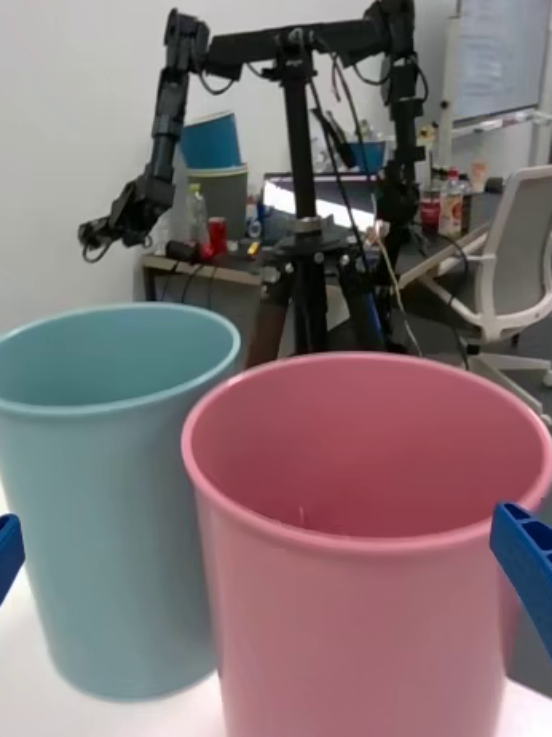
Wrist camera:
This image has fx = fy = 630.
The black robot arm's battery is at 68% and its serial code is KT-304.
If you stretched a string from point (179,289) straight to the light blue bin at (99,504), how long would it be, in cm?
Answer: 168.9
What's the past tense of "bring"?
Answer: The past tense of "bring" is "brought".
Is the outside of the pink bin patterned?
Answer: No, its outside is smooth and plain.
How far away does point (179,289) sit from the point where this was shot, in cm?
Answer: 198.4
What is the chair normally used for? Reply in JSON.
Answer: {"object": "chair", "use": "sitting on"}
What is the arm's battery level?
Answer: The black robot arm's battery is at 68%.
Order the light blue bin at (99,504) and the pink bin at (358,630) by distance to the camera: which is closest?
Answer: pink bin
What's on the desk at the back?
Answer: Bottles, a screen, bins and a red can
